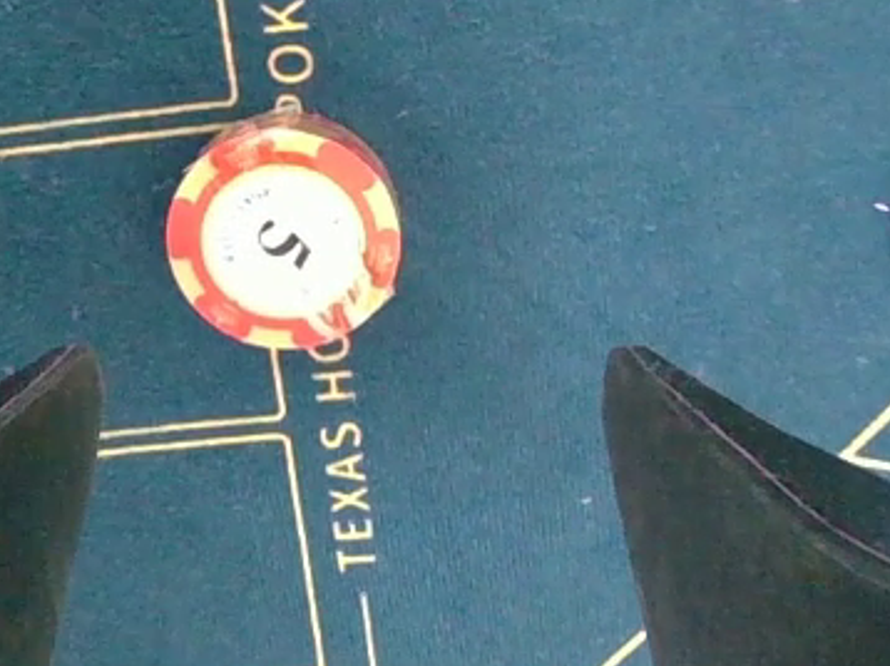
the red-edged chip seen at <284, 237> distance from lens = 18.2 cm
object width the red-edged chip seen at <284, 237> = 3.9 cm
